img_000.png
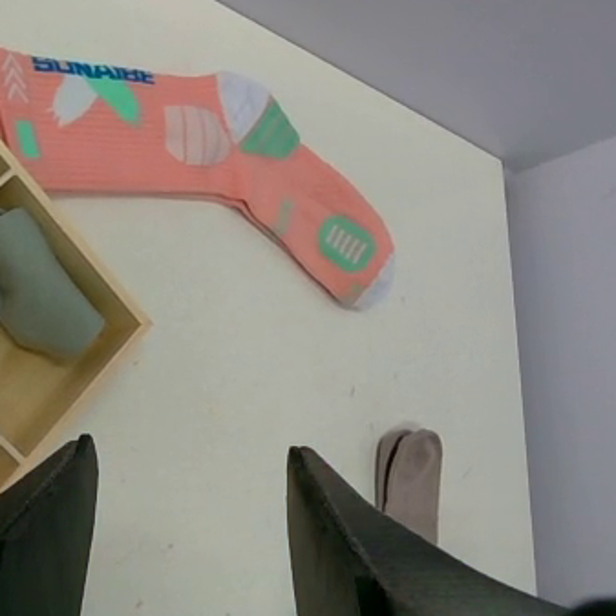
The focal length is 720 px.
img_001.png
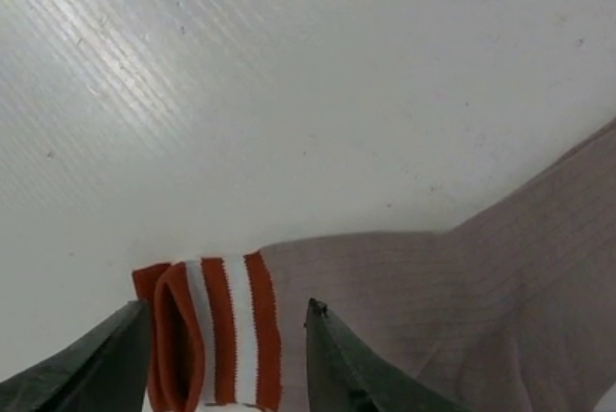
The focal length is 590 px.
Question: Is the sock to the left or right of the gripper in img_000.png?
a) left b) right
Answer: a

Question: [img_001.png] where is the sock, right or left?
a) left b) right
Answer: b

